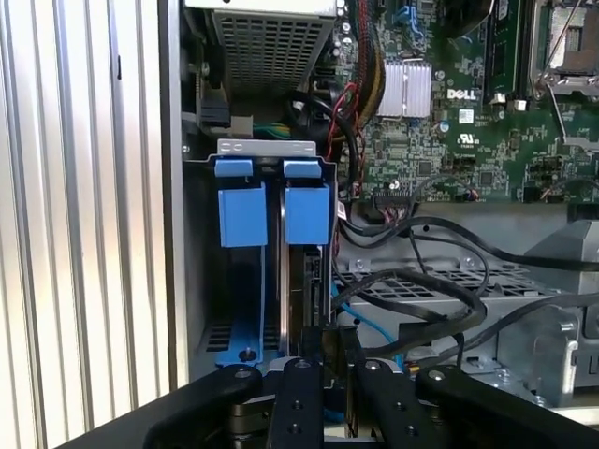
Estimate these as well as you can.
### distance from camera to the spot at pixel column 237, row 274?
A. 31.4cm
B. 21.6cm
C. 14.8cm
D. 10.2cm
A

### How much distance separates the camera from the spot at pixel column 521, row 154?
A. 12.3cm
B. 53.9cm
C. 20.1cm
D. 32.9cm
D

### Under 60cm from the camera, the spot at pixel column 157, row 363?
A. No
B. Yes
B

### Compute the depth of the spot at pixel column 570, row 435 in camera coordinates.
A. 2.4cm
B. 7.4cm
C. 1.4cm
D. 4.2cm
B

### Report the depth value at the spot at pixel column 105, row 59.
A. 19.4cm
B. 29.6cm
B

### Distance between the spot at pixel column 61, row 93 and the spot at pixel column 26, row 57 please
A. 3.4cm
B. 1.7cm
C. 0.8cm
A

